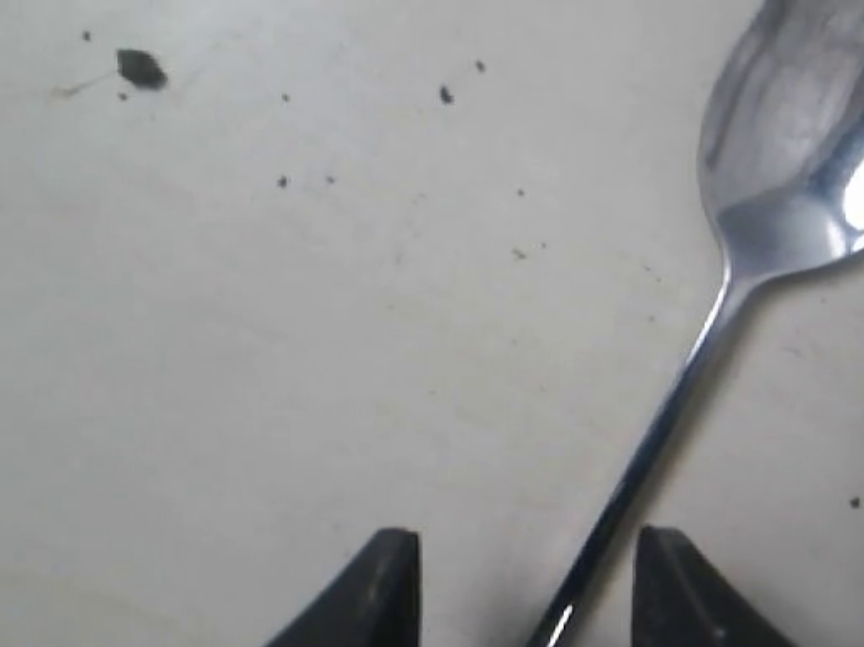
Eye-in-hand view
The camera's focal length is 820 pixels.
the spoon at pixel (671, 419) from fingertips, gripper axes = right: 2 centimeters, then up: 1 centimeter, then forward: 3 centimeters
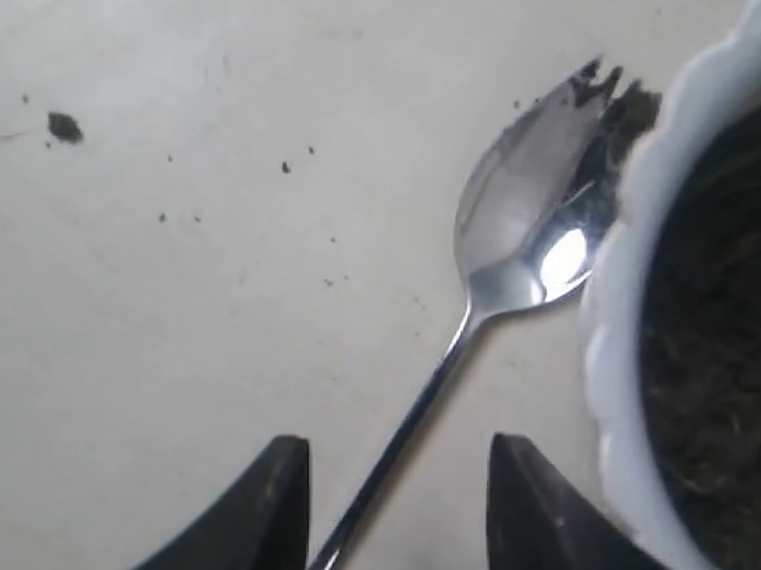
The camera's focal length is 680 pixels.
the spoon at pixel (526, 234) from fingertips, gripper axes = right: 3 centimeters, then up: 3 centimeters, then forward: 6 centimeters
